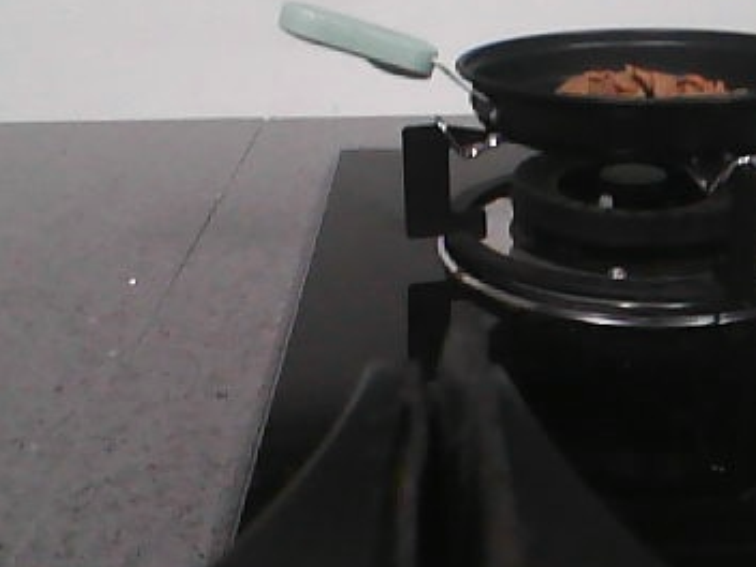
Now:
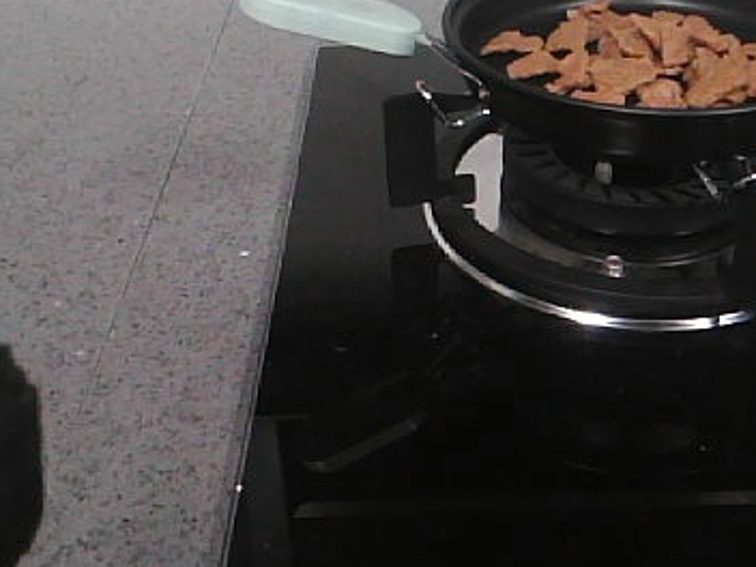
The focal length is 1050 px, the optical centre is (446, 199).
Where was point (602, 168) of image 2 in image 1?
[604, 200]
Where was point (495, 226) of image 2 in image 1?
[505, 251]
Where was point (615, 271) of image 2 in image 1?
[619, 275]
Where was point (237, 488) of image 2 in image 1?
[260, 437]
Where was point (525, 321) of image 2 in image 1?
[534, 319]
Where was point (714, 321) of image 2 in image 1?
[713, 318]
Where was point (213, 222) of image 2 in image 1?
[240, 266]
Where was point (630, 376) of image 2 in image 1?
[637, 359]
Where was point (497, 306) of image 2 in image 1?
[508, 314]
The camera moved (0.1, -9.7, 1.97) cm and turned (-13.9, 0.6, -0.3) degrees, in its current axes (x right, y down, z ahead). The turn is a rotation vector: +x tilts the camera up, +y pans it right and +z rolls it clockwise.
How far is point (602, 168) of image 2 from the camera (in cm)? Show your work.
Match in image 1: (604, 200)
Lens distortion: small
Without the rotation = (604, 200) rotated by (13.9, -0.6, 0.3) degrees = (598, -59)
Shift in y = -59 - 168 = -227 px
Pixels from centre = -59 - 199 = -258 px
Depth = (focal length × move down - pixels from centre × move ahead) / shift = (1050 × (-9.7) - (-258) × 1.97) / (-227) = (-10185 - (-508.26)) / (-227) = -9676.74 / (-227) = 42.6 cm
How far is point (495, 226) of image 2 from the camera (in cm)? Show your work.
Match in image 1: (505, 251)
Lens distortion: small
Without the rotation = (505, 251) rotated by (13.9, -0.6, 0.3) degrees = (495, -6)
Shift in y = -6 - 226 = -232 px
Pixels from centre = -6 - 199 = -205 px
Depth = (focal length × move down - pixels from centre × move ahead) / shift = (1050 × (-9.7) - (-205) × 1.97) / (-232) = (-10185 - (-403.85)) / (-232) = -9781.15 / (-232) = 42.2 cm
